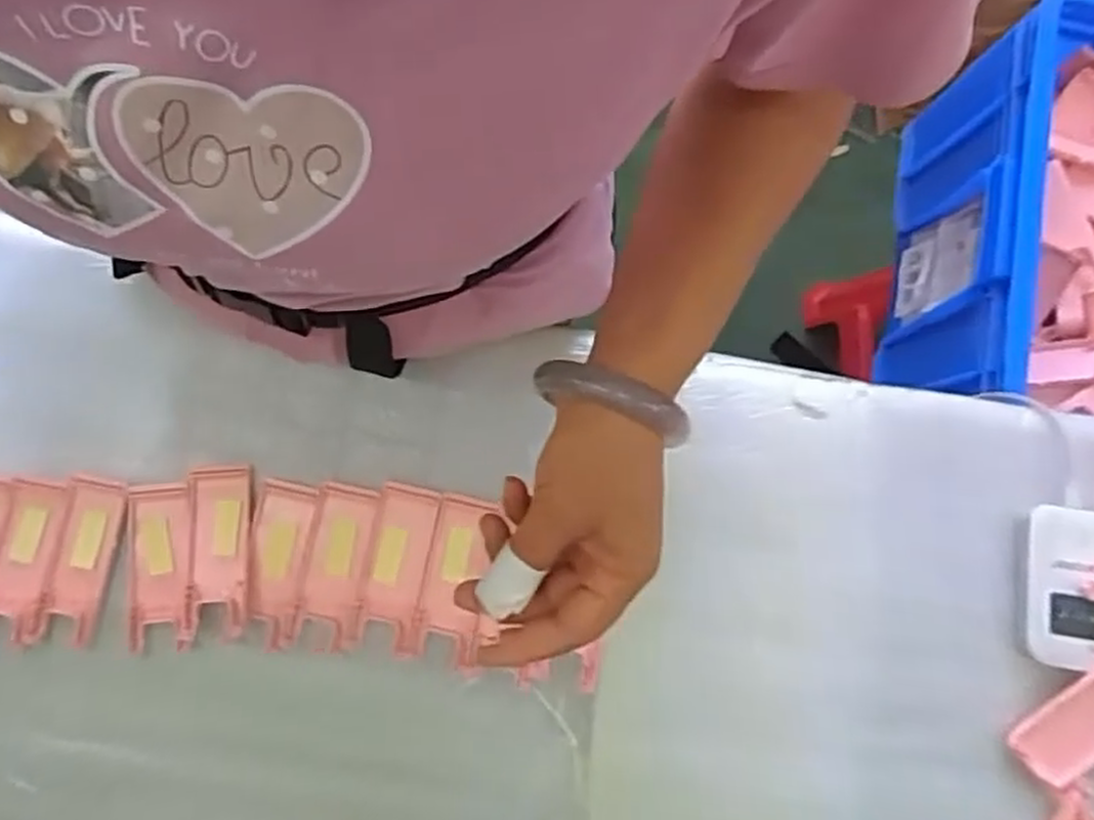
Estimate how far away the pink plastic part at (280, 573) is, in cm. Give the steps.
Opposite edges: (301, 485), (271, 644)
Real size: about 10.5 cm
Size in pixels = sqrt((301 - 271)^2 + (644 - 485)^2) = 162 px
Focal length: about 780 px
Distance from the camera = focal length * real size / size in pixels = 780 * 10.5 / 162 = 50.6 cm
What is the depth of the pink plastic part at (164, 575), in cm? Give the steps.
Opposite edges: (142, 486), (142, 649)
Real size: about 10.4 cm
Size in pixels = 649 - 486 = 163 px
Distance from the camera = focal length * real size / size in pixels = 780 * 10.4 / 163 = 49.8 cm
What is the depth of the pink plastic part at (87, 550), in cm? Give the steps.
Opposite edges: (111, 483), (73, 640)
Real size: about 10.4 cm
Size in pixels = sqrt((111 - 73)^2 + (640 - 483)^2) = 162 px
Distance from the camera = focal length * real size / size in pixels = 780 * 10.4 / 162 = 50.1 cm
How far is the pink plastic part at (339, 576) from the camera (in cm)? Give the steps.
Opposite edges: (362, 488), (333, 646)
Real size: about 10.4 cm
Size in pixels = sqrt((362 - 333)^2 + (646 - 488)^2) = 161 px
Distance from the camera = focal length * real size / size in pixels = 780 * 10.4 / 161 = 50.4 cm
